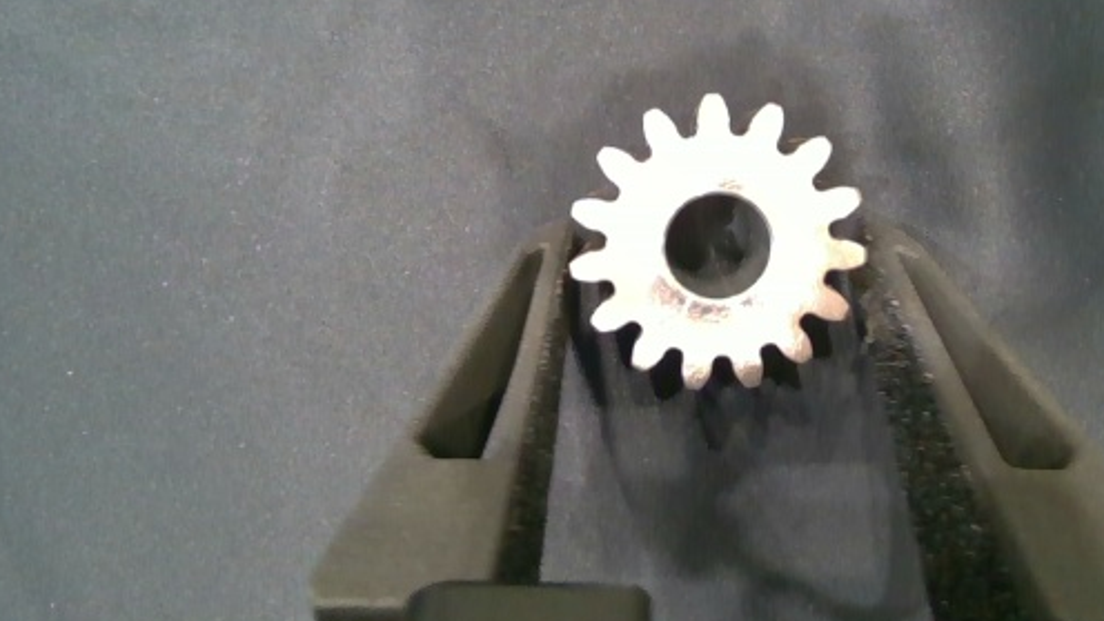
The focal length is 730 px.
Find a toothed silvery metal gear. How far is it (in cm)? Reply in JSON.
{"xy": [720, 176], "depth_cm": 10.8}
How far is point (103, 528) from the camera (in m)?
0.137
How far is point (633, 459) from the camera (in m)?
0.134
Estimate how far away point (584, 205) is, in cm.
10.9
